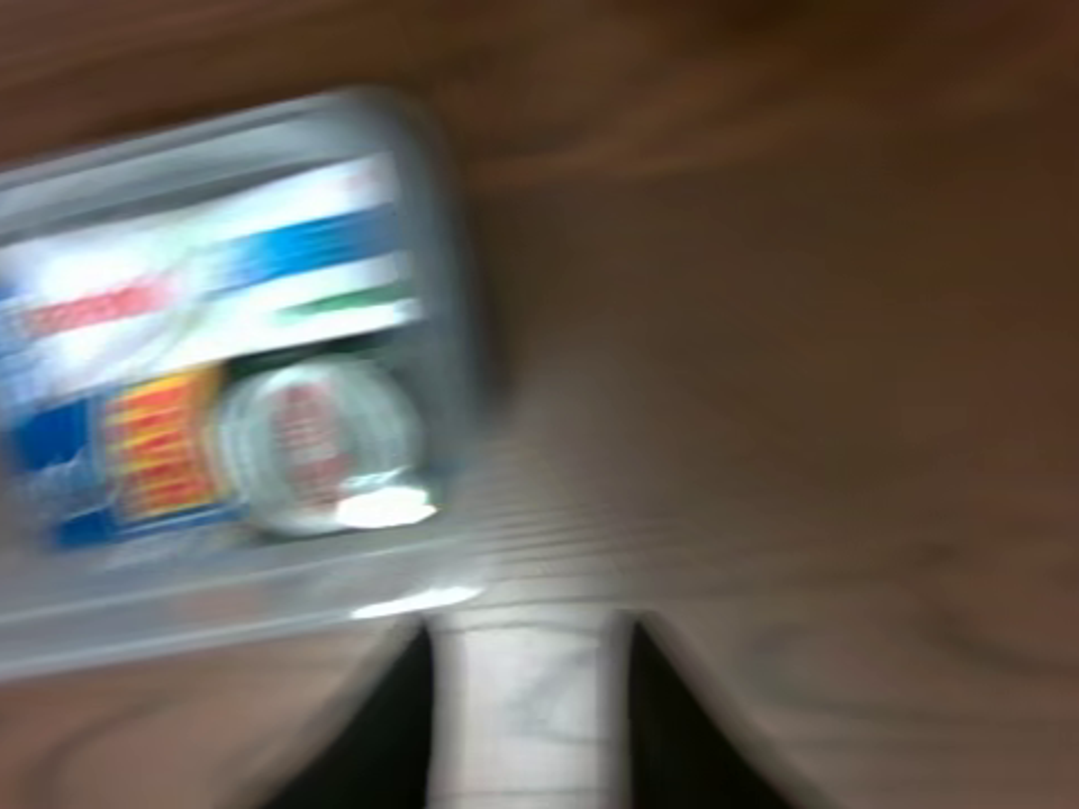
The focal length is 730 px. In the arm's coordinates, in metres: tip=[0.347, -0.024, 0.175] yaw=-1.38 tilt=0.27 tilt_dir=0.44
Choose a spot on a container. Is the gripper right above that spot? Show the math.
Container: pixel (149, 380)
Going straight down, the gripper lands at: (566, 409)
Error right in the image ≈ -0.144 m
Error up in the image ≈ 0.015 m
Image right, in the arm's axes = (cos(yaw), sin(yaw)) = (cos(-1.38), sin(-1.38)) = (0.190, -0.982)
Image up, in the arm's axes = (-sin(yaw), cos(yaw)) = (0.982, 0.190)
Move = error right × image right + error up × image up = -0.144 × (0.190, -0.982) + 0.015 × (0.982, 0.190) = (-0.013, 0.144) m
Goal = tip + move = (0.347, -0.024) + (-0.013, 0.144) = (0.334, 0.120) m
Length of the move = √((-0.013)² + 0.144²) = 0.145 m
Lined up (within 0.02 m)? 0.145 ≥ 0.02, so no
